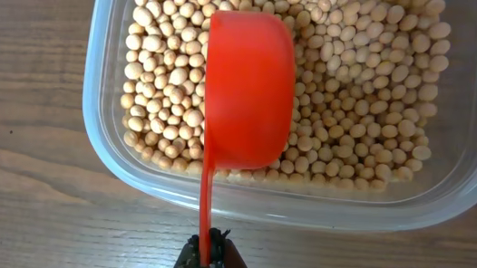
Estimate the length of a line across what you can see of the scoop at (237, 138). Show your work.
Real size ≈ 3.0 cm
Opposite edges: (205, 137), (285, 141)
Apparent size = sqrt((285 - 205)^2 + (141 - 137)^2) = 80 px
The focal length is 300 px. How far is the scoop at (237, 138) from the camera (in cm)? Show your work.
Distance = focal length * real size / apparent size = 300 * 3.0 / 80 = 11.2 cm
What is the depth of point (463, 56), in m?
0.12
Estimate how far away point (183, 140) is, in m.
0.14
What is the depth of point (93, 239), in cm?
20.4
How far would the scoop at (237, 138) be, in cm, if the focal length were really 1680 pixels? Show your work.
Distance = focal length * real size / apparent size = 1680 * 3.0 / 80 = 63.0 cm
